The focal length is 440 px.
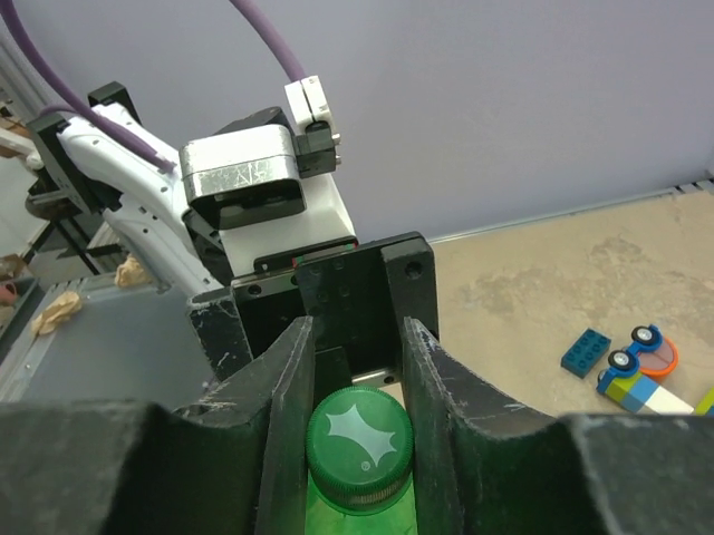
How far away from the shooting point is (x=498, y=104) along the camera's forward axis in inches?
26.90

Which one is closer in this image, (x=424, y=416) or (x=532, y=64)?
(x=424, y=416)

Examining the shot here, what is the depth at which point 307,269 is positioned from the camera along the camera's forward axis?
0.632 feet

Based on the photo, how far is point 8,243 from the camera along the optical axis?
2.470 metres

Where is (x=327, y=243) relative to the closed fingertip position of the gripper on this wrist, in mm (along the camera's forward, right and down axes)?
(53, -16, -32)

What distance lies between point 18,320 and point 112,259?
0.884 ft

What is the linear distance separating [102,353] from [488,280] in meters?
0.677

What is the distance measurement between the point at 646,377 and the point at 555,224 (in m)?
0.337

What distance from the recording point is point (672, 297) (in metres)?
0.609

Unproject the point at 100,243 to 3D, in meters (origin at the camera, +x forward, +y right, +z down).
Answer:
(1.136, -0.692, -0.080)

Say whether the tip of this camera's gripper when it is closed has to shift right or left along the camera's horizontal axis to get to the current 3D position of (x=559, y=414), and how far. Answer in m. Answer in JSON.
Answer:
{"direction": "right", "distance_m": 0.236}

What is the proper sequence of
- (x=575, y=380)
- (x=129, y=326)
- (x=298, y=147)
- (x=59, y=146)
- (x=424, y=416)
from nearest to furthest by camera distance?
(x=424, y=416) → (x=298, y=147) → (x=59, y=146) → (x=575, y=380) → (x=129, y=326)

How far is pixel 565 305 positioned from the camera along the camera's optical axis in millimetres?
637

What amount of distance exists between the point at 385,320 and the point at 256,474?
0.154 metres

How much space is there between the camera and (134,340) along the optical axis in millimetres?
772

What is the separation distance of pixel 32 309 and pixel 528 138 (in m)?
1.077

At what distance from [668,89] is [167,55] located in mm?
759

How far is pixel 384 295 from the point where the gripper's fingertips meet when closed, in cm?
5.9

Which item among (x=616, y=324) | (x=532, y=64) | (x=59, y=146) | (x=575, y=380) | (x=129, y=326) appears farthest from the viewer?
(x=129, y=326)

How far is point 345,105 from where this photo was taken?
66.9cm

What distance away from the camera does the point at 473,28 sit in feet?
1.990

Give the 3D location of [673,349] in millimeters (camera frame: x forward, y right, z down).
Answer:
(510, 362, 88)

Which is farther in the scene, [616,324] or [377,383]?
[616,324]

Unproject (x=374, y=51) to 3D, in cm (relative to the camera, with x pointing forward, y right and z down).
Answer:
(61.9, 1.2, -31.6)

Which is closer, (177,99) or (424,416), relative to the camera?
(424,416)

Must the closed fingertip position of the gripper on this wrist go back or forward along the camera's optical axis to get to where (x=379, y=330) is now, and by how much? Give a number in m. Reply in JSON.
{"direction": "forward", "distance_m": 0.067}

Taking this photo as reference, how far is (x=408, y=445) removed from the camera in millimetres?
75
